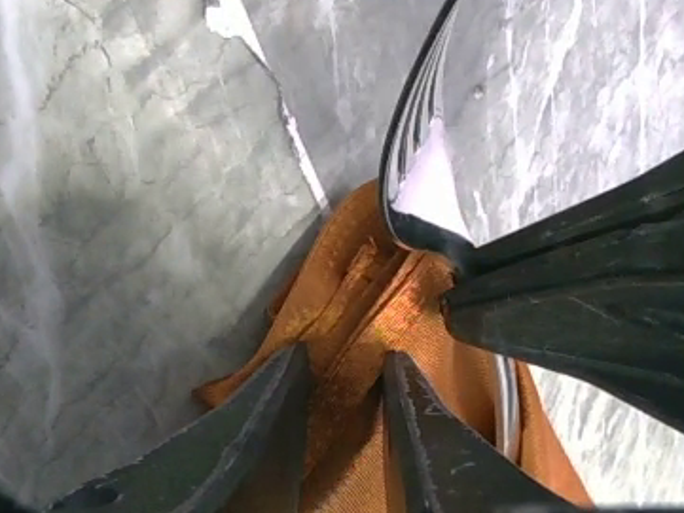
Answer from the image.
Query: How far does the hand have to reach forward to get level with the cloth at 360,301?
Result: 0.015 metres.
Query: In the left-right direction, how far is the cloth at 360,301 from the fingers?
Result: Right 0.003 metres.
